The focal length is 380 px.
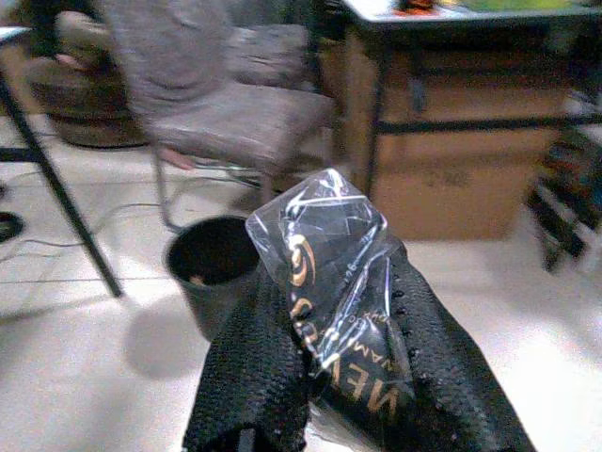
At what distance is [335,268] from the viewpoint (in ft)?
0.226

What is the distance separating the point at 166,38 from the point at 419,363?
1198 mm

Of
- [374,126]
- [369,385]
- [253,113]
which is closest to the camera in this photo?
[369,385]

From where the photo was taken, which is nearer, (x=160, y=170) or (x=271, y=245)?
(x=271, y=245)

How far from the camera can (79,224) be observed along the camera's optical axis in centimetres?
91.5

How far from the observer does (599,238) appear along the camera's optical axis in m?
1.002

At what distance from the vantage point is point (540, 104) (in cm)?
91.2

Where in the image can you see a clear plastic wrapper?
[335, 282]

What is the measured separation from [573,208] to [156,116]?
120.3cm

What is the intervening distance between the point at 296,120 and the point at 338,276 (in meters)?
0.980

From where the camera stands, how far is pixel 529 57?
87.5 centimetres

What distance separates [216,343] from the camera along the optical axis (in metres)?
0.063

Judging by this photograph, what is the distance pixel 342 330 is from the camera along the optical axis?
6.3 cm

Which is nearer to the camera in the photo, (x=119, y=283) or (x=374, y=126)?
(x=374, y=126)

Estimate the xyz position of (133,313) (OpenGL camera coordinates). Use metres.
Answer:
(-0.461, -0.251, -1.039)

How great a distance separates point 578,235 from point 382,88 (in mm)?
719

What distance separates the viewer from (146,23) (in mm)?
1005

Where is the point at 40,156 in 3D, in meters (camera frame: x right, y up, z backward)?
(-0.559, 0.138, -0.812)
